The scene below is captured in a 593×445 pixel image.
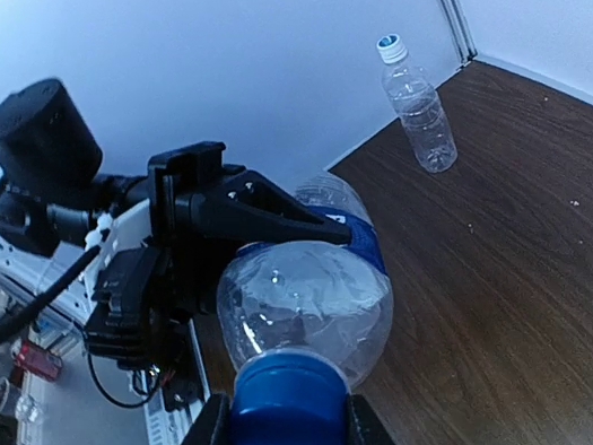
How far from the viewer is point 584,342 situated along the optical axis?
29.2 centimetres

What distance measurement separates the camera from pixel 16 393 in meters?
0.630

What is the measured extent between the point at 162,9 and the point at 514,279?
0.590 meters

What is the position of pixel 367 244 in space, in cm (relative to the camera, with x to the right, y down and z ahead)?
(3.4, 1.0, 17.9)

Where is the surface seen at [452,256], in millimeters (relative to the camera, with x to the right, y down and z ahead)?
(189, 42, 439)

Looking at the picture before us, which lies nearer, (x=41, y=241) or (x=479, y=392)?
(x=41, y=241)

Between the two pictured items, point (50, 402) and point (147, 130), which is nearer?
point (147, 130)

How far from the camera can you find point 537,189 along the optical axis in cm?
42.5

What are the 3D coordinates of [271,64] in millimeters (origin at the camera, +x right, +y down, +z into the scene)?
(-39, -258, 591)

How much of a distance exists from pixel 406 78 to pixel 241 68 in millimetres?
278

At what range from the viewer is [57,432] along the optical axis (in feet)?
1.898

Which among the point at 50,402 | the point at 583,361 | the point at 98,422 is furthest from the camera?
the point at 50,402

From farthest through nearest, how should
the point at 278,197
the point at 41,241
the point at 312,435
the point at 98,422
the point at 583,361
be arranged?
the point at 98,422, the point at 583,361, the point at 41,241, the point at 278,197, the point at 312,435

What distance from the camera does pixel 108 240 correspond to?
15.3 centimetres

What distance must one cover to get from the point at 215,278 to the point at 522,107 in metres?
0.553

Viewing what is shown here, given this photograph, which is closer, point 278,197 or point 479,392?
point 278,197

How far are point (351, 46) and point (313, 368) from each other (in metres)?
0.640

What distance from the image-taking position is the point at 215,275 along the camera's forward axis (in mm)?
199

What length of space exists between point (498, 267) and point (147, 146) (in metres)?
0.542

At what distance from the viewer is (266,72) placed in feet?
1.957

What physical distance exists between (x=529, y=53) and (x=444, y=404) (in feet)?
1.894

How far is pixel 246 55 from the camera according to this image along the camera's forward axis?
0.570 m

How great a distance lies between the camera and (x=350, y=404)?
8.6cm
